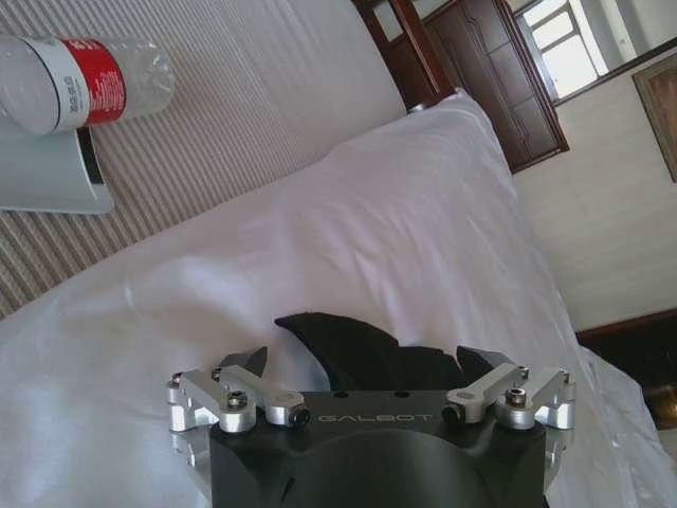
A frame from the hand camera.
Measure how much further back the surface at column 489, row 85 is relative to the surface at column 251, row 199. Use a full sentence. The depth of the surface at column 489, row 85 exceeds that of the surface at column 251, row 199 by 2.164 m.
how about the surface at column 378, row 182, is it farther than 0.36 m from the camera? yep
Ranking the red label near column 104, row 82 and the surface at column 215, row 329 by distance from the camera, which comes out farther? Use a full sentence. In terms of distance to the camera, between the red label near column 104, row 82 and the surface at column 215, row 329 the larger belongs to the red label near column 104, row 82.
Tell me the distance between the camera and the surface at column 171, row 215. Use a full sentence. The estimated depth of the surface at column 171, row 215 from the camera is 0.404 m.
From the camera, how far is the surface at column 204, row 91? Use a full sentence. The surface at column 204, row 91 has a depth from the camera of 0.514 m.
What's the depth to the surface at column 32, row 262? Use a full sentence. The surface at column 32, row 262 is at a depth of 0.286 m.
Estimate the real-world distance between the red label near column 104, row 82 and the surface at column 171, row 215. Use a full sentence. The Euclidean distance from the red label near column 104, row 82 to the surface at column 171, row 215 measures 0.131 m.
